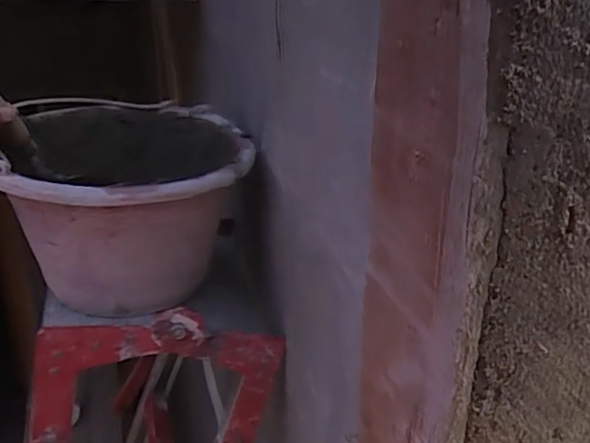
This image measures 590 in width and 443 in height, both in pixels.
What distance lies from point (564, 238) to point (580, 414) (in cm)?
10.3

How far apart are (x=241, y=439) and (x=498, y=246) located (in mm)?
472

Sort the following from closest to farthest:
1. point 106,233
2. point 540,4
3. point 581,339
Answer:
point 540,4
point 581,339
point 106,233

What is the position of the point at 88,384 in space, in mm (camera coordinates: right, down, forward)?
(-757, 599, 2080)

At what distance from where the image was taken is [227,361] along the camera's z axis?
1.869 ft

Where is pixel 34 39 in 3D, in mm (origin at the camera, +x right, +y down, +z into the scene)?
(-393, -274, 857)

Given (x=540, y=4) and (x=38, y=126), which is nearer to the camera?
(x=540, y=4)

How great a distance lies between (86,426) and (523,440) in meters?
2.055

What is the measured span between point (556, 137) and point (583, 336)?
0.098 metres

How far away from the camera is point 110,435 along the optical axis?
199.4cm

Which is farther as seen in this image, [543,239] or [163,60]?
[163,60]

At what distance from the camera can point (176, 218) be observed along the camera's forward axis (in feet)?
1.599

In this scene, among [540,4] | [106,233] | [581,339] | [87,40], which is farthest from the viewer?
[87,40]

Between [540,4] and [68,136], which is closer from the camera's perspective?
[540,4]

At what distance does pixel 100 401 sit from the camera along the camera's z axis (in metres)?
2.058

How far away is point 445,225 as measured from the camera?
22.4 cm

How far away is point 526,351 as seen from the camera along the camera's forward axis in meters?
0.232

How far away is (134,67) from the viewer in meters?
0.905

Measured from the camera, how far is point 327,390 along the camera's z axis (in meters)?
0.473

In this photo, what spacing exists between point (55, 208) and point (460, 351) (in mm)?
361

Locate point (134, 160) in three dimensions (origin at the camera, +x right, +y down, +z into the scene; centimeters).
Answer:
(-18.1, -6.9, 64.1)

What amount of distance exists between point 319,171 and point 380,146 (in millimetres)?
139

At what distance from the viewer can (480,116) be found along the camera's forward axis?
191 millimetres
